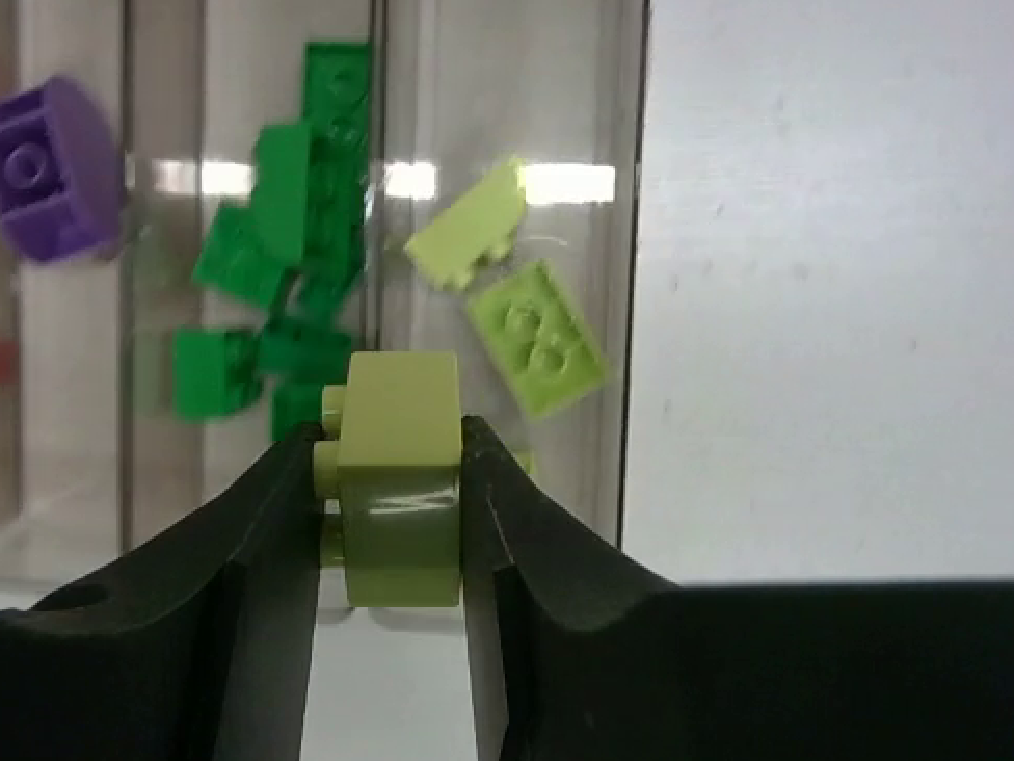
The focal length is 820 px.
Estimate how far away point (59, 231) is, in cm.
28.7
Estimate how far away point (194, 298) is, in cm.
30.9
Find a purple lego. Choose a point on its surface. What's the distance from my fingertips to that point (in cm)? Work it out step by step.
Where the fingertips would meet: pixel (392, 436), depth: about 14.9 cm
Purple lego: pixel (50, 159), depth: about 28.1 cm
Forward = object depth - fingertip depth = 28.1 - 14.9 = 13.2 cm
Right of the fingertips: about -12.2 cm
Down from the fingertips: about -7.8 cm
Distance = sqrt(forward^2 + right^2 + down^2) = sqrt(13.2^2 + (-12.2)^2 + (-7.8)^2) = 19.6 cm
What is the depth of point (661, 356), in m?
0.297
